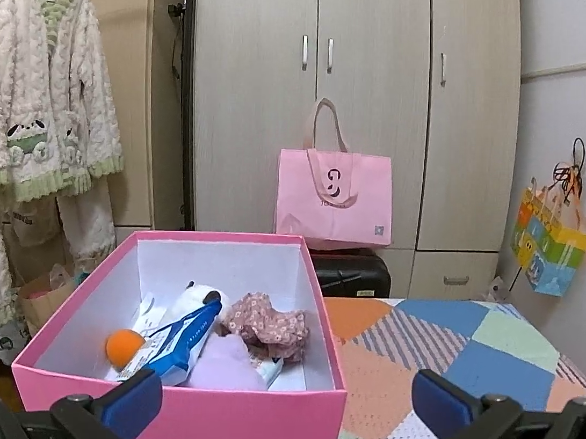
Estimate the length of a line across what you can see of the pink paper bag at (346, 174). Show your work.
Physical size ~ 31.6 cm
Opposite edges: (278, 171), (391, 176)
Size in pixels = sqrt((391 - 278)**2 + (176 - 171)**2) = 113 px
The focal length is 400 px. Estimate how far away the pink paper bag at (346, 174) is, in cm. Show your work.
Depth = focal length * physical size / size in pixels = 400 * 31.6 / 113 = 111.9 cm
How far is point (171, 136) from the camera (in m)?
1.333
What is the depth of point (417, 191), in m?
1.198
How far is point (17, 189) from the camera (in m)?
0.794
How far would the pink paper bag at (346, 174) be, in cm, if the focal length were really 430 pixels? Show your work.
Depth = focal length * physical size / size in pixels = 430 * 31.6 / 113 = 120.2 cm
